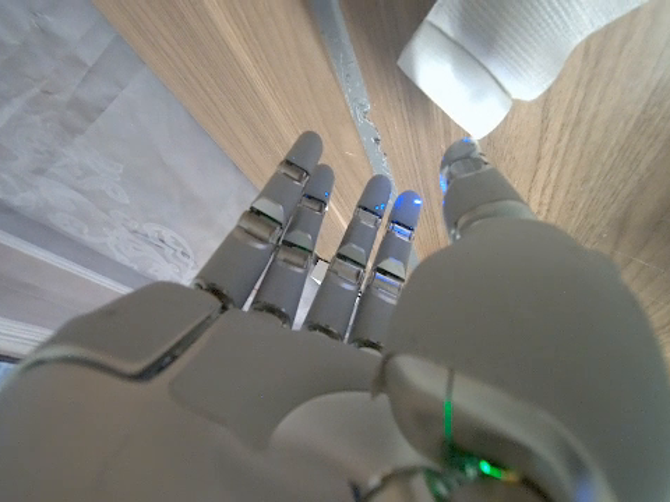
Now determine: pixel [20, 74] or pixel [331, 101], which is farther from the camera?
pixel [20, 74]
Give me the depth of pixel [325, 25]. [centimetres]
approx. 17.3 centimetres
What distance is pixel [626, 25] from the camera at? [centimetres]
approx. 10.8 centimetres
